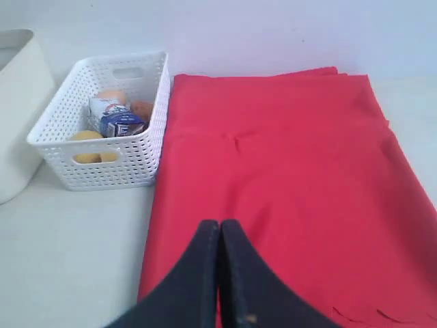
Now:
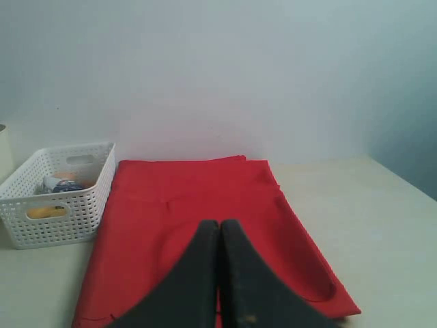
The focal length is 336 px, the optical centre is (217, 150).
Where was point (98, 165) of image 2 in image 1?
[150, 83]
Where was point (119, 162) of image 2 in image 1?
[175, 76]
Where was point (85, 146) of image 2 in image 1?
[132, 56]
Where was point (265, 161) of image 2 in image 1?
[365, 77]
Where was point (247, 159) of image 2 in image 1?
[339, 72]
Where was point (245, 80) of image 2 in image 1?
out of view
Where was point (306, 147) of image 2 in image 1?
[426, 57]
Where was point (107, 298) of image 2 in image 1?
hidden
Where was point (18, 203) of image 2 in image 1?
[61, 148]
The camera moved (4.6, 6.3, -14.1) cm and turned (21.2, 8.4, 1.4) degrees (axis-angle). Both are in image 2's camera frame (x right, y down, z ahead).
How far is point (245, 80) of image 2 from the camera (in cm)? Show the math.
Same point in image 1: out of view, so can't triangulate
Estimated depth ≈ 64.9 cm
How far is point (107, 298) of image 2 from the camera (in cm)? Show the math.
Same point in image 1: hidden, so can't triangulate
Estimated depth ≈ 37.8 cm
